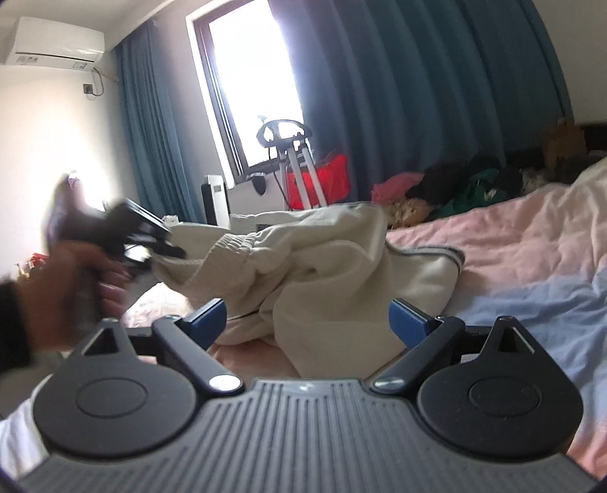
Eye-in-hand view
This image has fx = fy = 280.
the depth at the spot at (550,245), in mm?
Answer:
335
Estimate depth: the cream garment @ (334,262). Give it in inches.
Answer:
15.7
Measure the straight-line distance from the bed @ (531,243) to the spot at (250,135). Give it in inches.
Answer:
76.3
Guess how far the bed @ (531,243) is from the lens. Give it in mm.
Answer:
362
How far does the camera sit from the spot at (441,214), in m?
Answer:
1.170
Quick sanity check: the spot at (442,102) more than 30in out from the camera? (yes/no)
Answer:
yes
